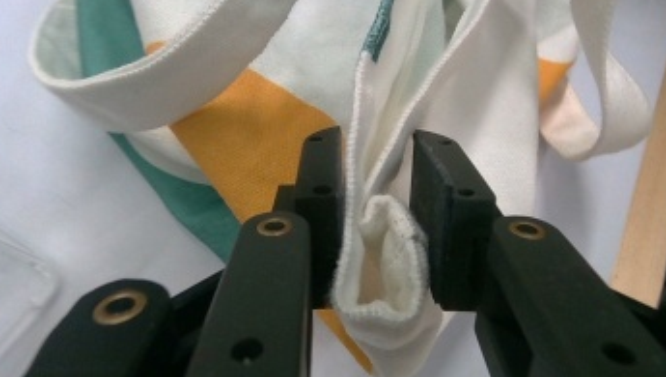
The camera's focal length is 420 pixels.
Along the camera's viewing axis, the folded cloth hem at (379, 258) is 97 millimetres out.
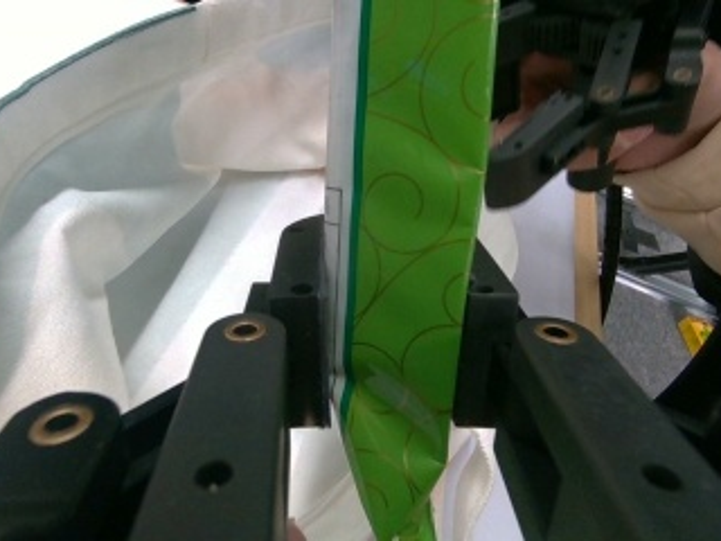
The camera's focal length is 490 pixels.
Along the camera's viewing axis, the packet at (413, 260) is 77 millimetres out.
